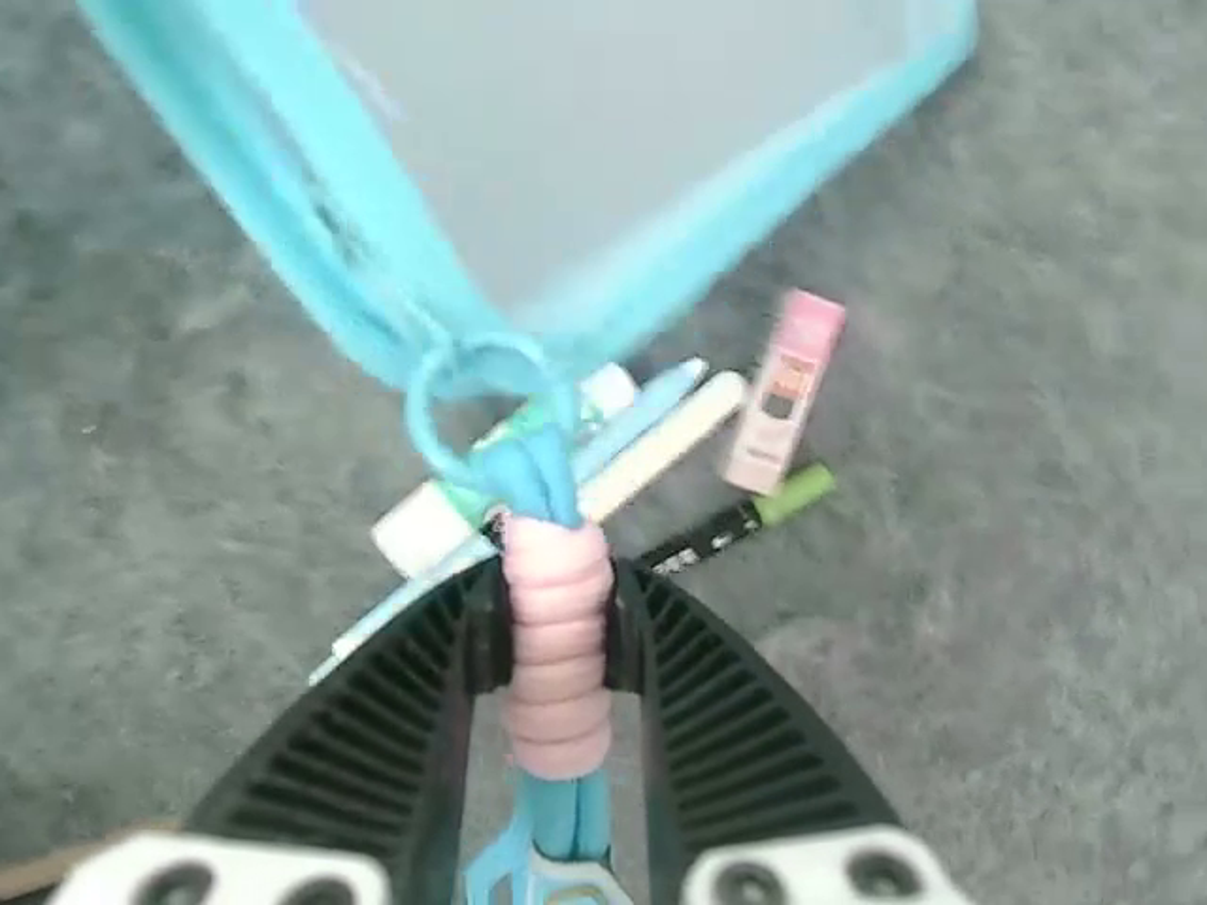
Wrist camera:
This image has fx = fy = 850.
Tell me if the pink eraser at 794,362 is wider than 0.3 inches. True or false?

true

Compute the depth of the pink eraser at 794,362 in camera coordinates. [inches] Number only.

9.9

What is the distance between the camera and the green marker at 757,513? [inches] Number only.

10.4

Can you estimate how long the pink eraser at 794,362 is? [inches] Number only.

2.4

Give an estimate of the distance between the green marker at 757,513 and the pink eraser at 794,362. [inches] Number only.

1.9

